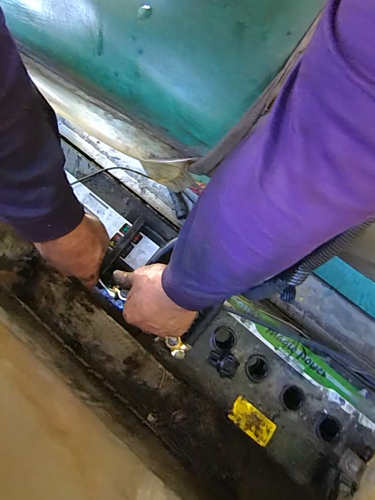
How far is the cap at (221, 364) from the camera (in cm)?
42.2
